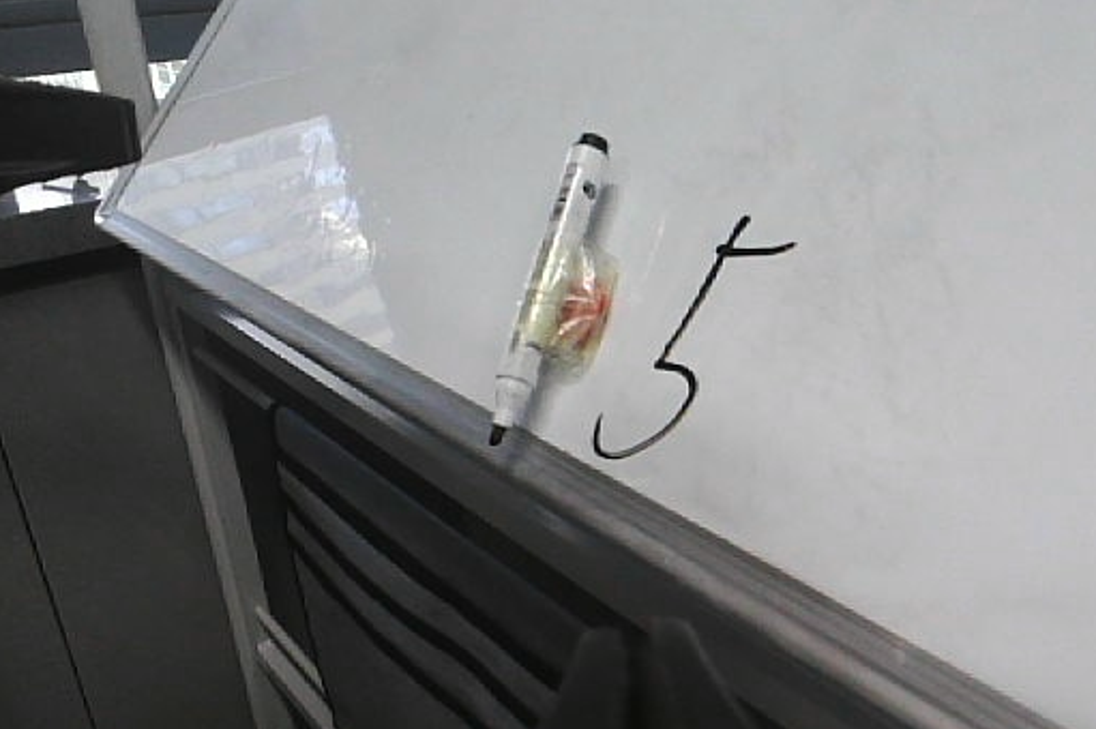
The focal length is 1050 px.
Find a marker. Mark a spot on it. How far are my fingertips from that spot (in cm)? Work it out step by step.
Where the fingertips would meet: at (645, 706), depth ≈ 11.7 cm
Marker: at (560, 249), depth ≈ 39.9 cm
Ahead = object depth - fingertip depth = 39.9 - 11.7 = 28.2 cm
Right of the fingertips ≈ -3.1 cm
Down from the fingertips ≈ -9.7 cm
Total distance = √(ahead² + right² + down²) = √(28.2² + (-3.1)² + (-9.7)²) = 30.0 cm
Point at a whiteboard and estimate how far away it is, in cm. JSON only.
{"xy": [1009, 410], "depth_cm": 28.5}
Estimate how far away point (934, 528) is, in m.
0.29
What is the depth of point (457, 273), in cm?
48.0
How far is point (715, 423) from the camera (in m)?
0.35
